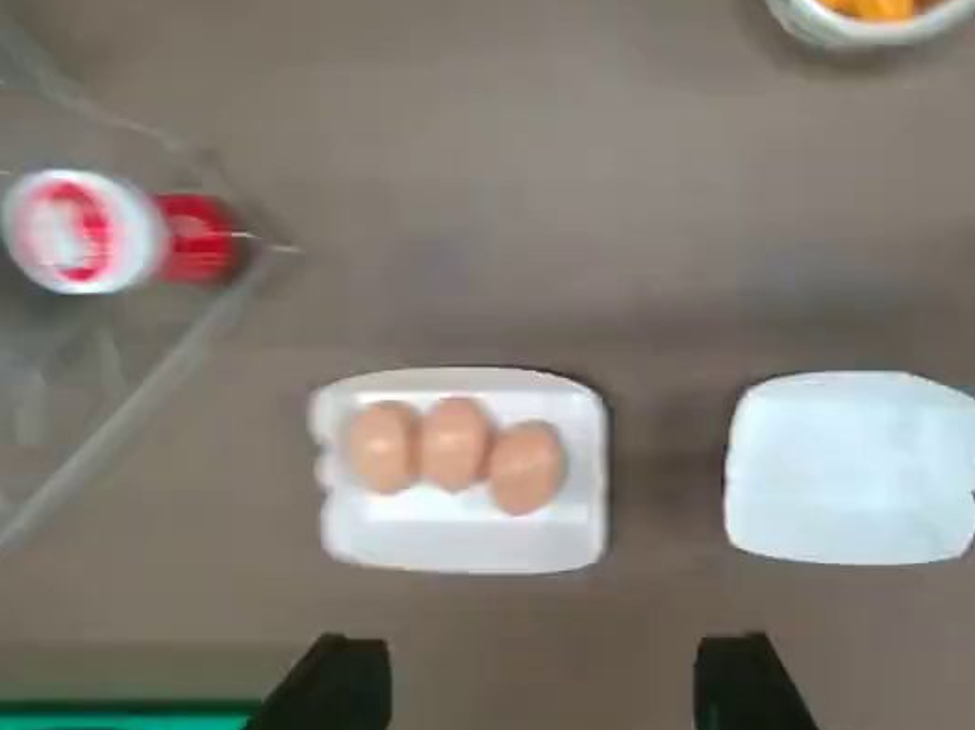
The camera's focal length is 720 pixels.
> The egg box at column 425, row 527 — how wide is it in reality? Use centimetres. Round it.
13
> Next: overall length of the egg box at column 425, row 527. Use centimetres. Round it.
19
